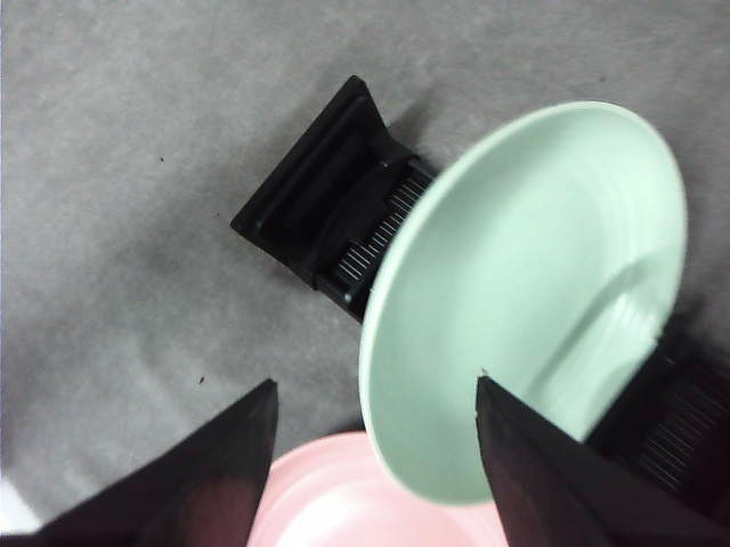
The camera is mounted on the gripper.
Locate a green plate and estimate the distance from the camera (metres).
x=536, y=286, 0.264 m

Judge whether the surface at x=147, y=46 lies more than 1 m away from the camera. Return a boolean.
false

Measure the straight-line distance from the surface at x=252, y=111 to the surface at x=569, y=152.
about 0.259 m

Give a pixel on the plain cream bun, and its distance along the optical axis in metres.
no plain cream bun in this image

